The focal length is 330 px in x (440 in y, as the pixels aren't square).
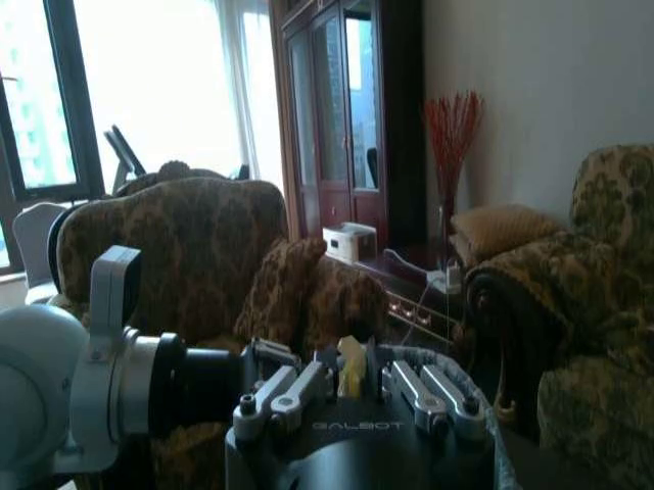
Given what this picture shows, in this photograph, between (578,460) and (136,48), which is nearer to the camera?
(578,460)

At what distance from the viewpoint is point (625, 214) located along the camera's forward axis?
4.463 feet

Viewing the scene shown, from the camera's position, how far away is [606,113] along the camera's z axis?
1.637m

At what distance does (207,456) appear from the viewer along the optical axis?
99.2cm

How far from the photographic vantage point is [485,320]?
131.2cm

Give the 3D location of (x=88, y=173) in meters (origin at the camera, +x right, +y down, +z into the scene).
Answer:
(-2.301, -0.533, 3.116)

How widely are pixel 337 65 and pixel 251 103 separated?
3.973 ft

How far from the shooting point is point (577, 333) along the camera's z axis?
3.765ft

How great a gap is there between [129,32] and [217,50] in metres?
0.794

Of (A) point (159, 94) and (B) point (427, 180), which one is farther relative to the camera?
(A) point (159, 94)

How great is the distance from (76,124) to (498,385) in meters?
3.701

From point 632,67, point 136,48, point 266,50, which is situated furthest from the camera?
point 266,50

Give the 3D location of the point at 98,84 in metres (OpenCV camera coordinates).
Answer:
(-2.137, -1.129, 3.024)

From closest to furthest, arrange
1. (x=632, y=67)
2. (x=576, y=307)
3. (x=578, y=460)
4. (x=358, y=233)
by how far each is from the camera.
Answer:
(x=578, y=460)
(x=576, y=307)
(x=632, y=67)
(x=358, y=233)

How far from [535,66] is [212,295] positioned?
78.54 inches

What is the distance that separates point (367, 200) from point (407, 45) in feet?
2.975

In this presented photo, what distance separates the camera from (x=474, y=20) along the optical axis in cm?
216.1

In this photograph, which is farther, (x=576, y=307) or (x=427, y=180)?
(x=427, y=180)

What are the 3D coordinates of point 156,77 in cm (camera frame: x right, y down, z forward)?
(-170.6, -125.6, 322.8)

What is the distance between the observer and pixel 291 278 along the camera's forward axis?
4.470 feet

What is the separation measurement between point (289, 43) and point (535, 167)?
2564mm

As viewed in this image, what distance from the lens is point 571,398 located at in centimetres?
102.8

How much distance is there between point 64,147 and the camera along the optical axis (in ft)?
9.984
